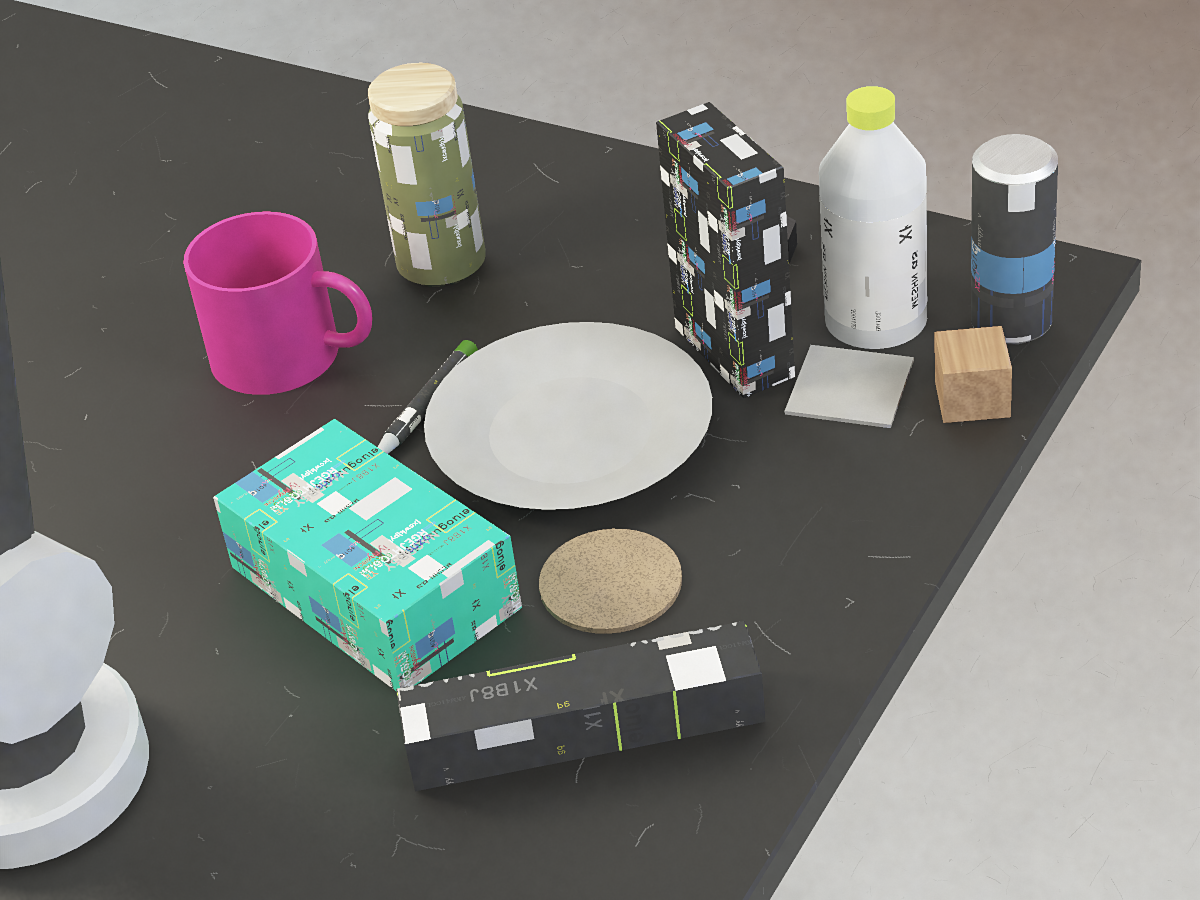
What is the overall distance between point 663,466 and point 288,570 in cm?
24.2

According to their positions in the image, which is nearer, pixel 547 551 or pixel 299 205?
pixel 547 551

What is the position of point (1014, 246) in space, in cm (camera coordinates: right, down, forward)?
(26.1, -12.8, 149.4)

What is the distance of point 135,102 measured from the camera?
1883 mm

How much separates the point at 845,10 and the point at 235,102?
136.9cm

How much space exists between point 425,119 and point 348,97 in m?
0.308

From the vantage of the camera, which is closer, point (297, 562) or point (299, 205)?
point (297, 562)

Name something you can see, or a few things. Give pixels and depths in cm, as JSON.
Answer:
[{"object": "tile", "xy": [849, 386], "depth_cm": 153.0}, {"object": "coaster", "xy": [610, 581], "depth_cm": 141.4}]

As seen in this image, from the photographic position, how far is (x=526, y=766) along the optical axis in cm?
131.1

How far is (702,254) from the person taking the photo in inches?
59.23

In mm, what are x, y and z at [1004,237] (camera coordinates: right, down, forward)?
(254, -133, 1492)

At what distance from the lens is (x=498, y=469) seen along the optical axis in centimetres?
149.6

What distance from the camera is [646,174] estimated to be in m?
1.739

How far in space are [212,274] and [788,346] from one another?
0.394m

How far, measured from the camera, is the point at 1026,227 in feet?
4.872

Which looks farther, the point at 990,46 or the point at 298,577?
the point at 990,46

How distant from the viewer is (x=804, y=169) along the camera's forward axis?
280.1cm

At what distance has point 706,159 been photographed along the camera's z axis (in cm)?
145.2
